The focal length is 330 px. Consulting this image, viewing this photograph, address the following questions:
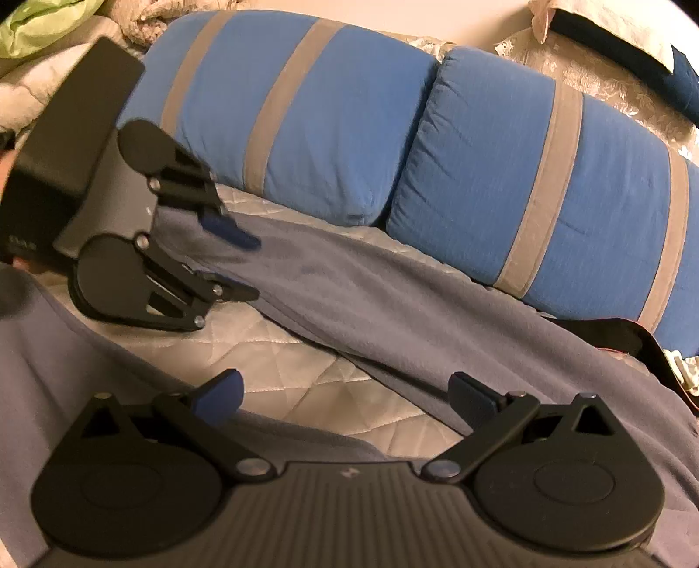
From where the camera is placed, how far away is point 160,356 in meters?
0.191

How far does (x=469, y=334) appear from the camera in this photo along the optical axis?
0.925 feet

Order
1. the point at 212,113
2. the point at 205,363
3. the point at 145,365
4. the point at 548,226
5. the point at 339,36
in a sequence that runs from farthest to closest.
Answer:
the point at 212,113 → the point at 339,36 → the point at 548,226 → the point at 205,363 → the point at 145,365

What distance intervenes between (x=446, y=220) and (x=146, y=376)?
0.365m

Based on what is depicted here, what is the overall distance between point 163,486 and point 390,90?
1.599ft

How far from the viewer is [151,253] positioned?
15.3cm

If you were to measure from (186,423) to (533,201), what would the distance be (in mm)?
410

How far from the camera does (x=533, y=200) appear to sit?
0.340 metres

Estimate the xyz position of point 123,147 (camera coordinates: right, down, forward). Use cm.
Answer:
(-12.9, -8.7, 14.1)

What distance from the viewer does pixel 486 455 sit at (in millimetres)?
60

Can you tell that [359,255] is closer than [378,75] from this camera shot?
Yes

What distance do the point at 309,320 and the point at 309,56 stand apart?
406 millimetres

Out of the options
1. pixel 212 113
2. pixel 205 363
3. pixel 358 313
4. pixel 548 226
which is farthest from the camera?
pixel 212 113

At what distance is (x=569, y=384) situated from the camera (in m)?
0.254

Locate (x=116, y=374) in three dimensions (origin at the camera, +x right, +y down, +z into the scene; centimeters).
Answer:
(-14.1, 4.7, 15.8)

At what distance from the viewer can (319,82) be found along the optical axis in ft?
1.289

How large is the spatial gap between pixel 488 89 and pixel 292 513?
47.0cm

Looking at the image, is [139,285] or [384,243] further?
[384,243]

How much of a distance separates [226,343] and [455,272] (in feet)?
0.968

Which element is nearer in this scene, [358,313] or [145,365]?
[145,365]

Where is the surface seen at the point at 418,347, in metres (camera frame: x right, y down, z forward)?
(0.055, 0.039, 0.248)

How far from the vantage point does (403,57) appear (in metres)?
0.390

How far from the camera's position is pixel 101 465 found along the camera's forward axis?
1.79 inches
